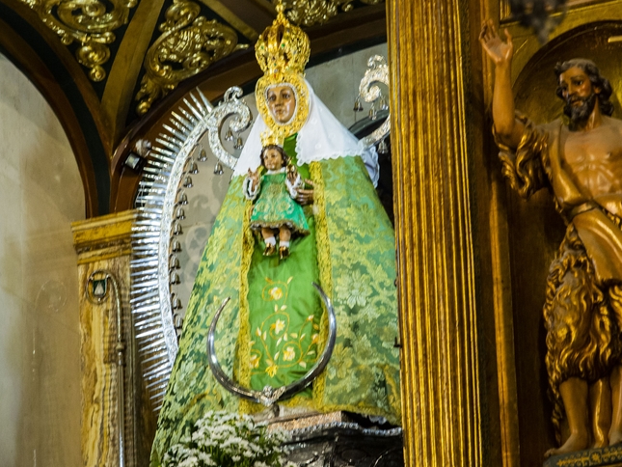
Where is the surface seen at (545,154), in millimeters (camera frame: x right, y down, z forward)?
(869, -291, 12456)

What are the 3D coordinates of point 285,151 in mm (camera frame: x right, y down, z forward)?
(-113, -367, 15131)

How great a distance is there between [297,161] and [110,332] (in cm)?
163

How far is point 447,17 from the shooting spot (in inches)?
502

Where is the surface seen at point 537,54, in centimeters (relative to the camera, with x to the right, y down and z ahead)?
(87, -69, 1296)

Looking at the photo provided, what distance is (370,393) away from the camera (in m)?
13.9

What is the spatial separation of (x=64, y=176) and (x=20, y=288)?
791 millimetres

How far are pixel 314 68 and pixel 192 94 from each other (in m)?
0.63

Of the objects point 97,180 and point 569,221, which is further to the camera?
point 97,180

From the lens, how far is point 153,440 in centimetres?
1550

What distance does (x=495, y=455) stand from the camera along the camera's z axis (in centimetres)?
1214

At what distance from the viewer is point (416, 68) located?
12.7 meters

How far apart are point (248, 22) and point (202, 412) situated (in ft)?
9.90

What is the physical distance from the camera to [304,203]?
14793mm

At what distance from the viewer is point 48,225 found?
54.8ft

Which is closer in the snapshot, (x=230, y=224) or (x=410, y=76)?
(x=410, y=76)

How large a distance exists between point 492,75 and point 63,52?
4306 mm

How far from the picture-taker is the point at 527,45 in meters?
13.0

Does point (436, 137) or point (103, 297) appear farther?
point (103, 297)

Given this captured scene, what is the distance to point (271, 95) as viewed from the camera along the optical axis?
15372mm

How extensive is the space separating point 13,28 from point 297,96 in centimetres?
183
